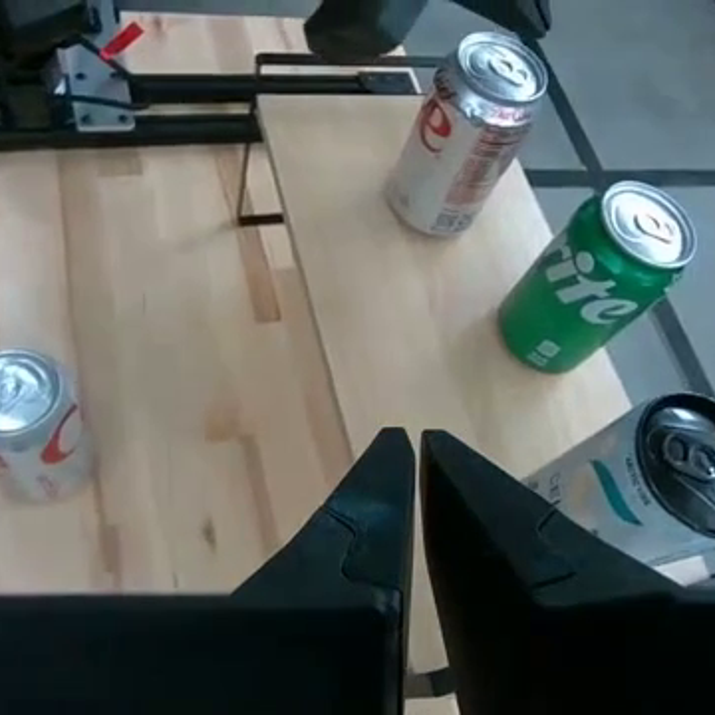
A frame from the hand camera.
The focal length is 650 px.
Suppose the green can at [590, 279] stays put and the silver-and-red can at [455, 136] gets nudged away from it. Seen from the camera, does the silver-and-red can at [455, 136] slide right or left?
Left.
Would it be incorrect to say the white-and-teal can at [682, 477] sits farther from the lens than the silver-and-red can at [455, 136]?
Yes.
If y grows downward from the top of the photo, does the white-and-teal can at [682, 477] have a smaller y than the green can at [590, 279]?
No.
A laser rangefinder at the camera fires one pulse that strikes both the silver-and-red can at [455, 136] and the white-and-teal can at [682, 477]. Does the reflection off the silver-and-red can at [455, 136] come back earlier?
No.
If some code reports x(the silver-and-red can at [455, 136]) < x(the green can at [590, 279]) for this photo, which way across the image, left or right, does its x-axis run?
Right.
